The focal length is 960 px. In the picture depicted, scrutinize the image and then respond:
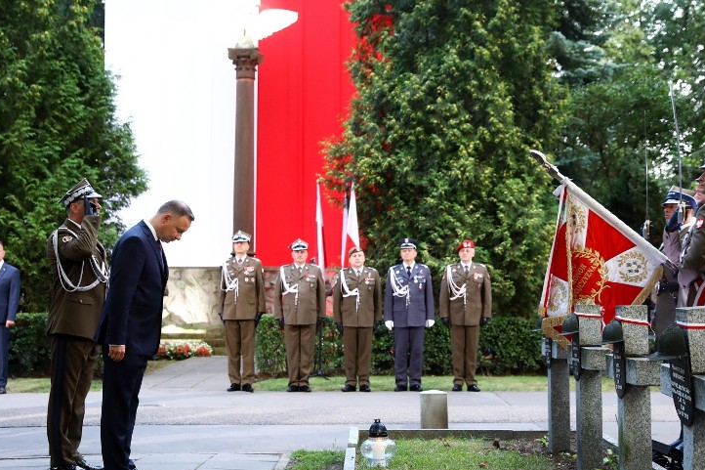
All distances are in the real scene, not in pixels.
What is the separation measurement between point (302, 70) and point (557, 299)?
54.3 ft

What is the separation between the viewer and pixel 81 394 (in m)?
7.44

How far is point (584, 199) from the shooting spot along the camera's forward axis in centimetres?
756

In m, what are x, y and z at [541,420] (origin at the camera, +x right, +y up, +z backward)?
(2.06, -2.02, -10.44)

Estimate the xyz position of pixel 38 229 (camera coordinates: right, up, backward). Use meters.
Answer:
(-5.68, 0.11, -17.50)

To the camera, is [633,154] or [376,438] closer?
[376,438]

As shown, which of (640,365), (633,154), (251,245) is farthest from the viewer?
(633,154)

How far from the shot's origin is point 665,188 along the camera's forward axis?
2329cm

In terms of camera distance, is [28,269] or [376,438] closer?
[376,438]

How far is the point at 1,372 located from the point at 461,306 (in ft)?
23.2

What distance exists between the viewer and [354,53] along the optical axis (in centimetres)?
2130

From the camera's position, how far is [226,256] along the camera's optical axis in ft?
75.3

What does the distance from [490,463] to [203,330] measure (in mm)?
16209

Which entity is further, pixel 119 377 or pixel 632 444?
pixel 119 377

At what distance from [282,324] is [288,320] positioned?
25cm

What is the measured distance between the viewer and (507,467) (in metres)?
7.33

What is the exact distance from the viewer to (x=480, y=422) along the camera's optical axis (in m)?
10.4

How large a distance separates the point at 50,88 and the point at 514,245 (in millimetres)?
9327

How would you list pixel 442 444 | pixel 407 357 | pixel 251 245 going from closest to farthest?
pixel 442 444
pixel 407 357
pixel 251 245

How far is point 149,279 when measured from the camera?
22.5 feet

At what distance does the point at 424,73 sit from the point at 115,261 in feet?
43.4

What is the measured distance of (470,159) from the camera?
59.8 ft

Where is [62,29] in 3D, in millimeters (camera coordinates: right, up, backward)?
(-5593, 3950, -18606)
